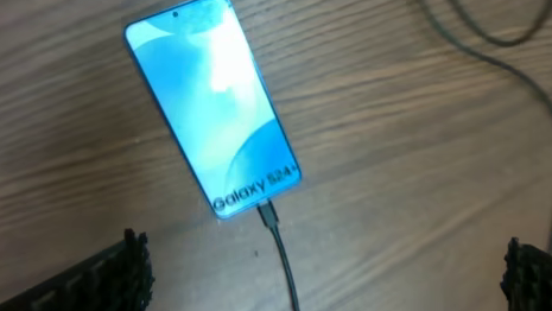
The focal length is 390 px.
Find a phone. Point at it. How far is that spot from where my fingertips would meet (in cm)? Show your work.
Where the fingertips would meet: pixel (326, 259), depth ≈ 9.5 cm
Phone: pixel (185, 43), depth ≈ 26.9 cm
Ahead = object depth - fingertip depth = 26.9 - 9.5 = 17.4 cm
Right of the fingertips ≈ -10.1 cm
Down from the fingertips ≈ -8.9 cm
Total distance = √(ahead² + right² + down²) = √(17.4² + (-10.1)² + (-8.9)²) = 22.0 cm
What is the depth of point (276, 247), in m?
0.32
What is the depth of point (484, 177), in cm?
38.6
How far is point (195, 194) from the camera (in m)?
0.29
